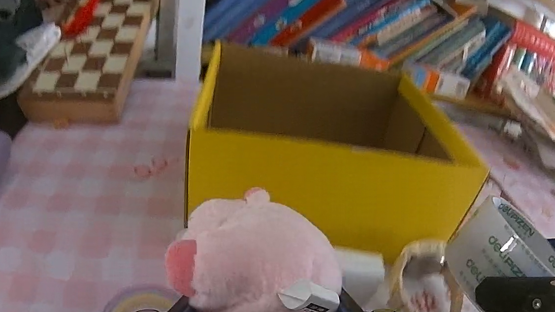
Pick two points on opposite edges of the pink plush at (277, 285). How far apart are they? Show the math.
Actual size ≈ 5.4 cm
Opposite edges: (189, 301), (340, 274)
Size in pixels = √((340 - 189)² + (301 - 274)²) = 153 px
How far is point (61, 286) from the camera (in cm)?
25.7
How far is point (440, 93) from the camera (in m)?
0.65
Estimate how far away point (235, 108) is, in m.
0.45
